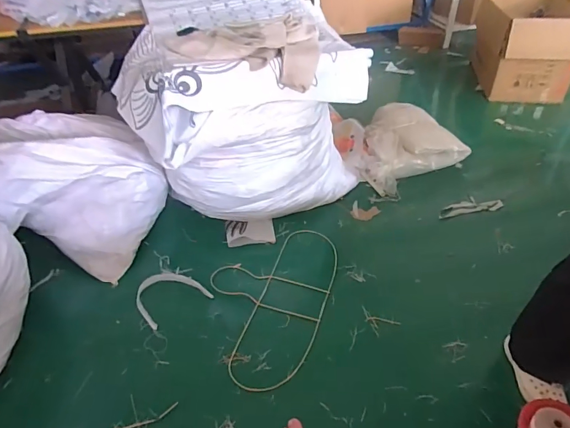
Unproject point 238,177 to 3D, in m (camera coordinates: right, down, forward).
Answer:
(-0.177, -0.139, 1.571)

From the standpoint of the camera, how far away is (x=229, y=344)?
142.0 cm

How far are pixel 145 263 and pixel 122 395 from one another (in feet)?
1.782

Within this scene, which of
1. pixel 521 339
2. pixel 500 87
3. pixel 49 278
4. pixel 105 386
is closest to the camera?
pixel 521 339

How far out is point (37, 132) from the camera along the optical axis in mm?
1784

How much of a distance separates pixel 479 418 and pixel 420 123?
1.425 metres

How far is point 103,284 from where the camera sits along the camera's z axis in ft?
5.526

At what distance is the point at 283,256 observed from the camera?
5.627 ft

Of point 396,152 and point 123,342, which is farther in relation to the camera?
point 396,152

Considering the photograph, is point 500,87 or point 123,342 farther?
point 500,87

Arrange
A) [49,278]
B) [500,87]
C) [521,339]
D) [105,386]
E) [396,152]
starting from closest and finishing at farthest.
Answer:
[521,339] → [105,386] → [49,278] → [396,152] → [500,87]

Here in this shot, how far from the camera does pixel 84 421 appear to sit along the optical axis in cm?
134.1

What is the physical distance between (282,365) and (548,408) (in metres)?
0.755

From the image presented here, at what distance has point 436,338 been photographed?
1389 millimetres

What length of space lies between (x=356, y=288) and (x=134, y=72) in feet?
3.832

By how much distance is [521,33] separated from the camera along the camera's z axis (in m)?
2.309

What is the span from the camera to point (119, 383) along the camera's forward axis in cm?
139.6

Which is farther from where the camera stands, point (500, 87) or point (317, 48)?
point (500, 87)

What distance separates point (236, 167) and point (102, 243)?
2.154 ft

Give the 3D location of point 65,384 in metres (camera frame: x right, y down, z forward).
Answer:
(-0.751, 0.583, 1.393)

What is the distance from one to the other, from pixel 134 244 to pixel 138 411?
0.715 metres

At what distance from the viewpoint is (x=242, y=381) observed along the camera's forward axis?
1331mm

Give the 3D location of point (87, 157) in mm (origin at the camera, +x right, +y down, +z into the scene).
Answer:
(-801, -229, 1652)
